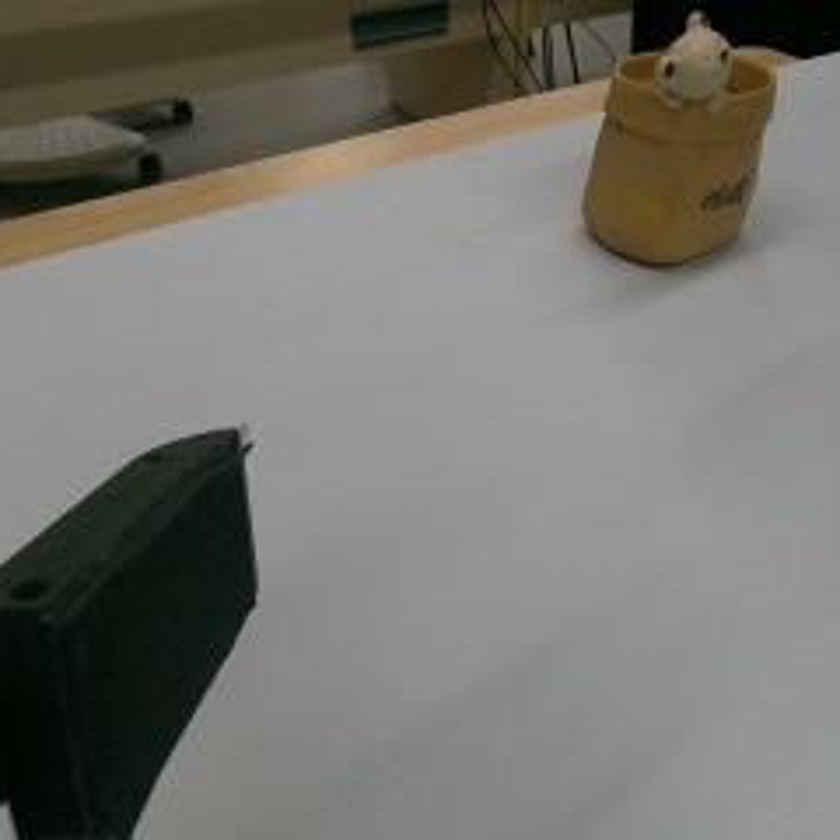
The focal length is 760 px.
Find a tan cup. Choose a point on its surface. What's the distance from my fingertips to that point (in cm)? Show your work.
Where the fingertips would meet: at (566, 470), depth: about 11.4 cm
Tan cup: at (673, 176), depth: about 33.1 cm
Forward = object depth - fingertip depth = 33.1 - 11.4 = 21.7 cm
Right of the fingertips: about 6.6 cm
Down from the fingertips: about -11.3 cm
Total distance = sqrt(forward^2 + right^2 + down^2) = sqrt(21.7^2 + 6.6^2 + (-11.3)^2) = 25.3 cm
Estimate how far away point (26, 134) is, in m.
1.648
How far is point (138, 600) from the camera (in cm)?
6.9
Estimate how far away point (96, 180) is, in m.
1.742
